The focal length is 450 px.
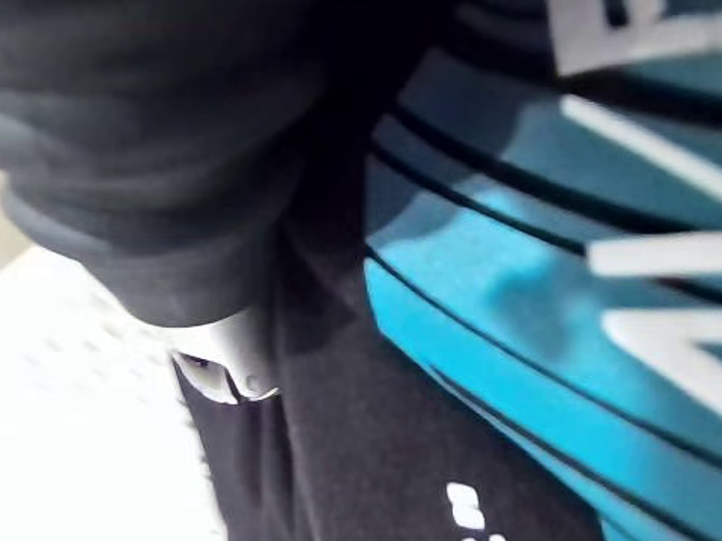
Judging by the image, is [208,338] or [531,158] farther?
[208,338]

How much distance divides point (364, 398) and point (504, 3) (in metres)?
0.065

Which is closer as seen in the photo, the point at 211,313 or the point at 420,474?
the point at 420,474

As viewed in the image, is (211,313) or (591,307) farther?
(211,313)

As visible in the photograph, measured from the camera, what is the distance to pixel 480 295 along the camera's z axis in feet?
0.214

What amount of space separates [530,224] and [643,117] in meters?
0.018

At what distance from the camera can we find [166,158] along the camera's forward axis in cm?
8.7

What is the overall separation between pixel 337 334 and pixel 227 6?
58mm

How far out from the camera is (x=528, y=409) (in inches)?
2.44

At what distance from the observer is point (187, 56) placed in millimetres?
75

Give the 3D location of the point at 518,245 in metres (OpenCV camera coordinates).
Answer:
(0.022, -0.003, 0.061)

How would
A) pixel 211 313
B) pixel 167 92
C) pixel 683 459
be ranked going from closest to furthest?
pixel 683 459
pixel 167 92
pixel 211 313

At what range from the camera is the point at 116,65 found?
0.239 feet

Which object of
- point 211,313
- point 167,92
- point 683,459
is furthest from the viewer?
point 211,313

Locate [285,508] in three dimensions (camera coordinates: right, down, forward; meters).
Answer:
(-0.018, 0.059, 0.113)

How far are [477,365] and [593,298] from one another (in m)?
0.020

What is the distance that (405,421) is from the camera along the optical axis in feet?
0.242

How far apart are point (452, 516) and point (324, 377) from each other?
0.033 m

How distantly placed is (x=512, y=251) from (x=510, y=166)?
1.2 cm

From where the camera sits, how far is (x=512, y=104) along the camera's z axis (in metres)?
0.060

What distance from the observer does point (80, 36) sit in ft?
0.226

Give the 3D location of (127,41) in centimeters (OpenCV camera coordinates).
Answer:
(-3.5, -3.4, 7.0)

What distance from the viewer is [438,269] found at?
0.070 metres
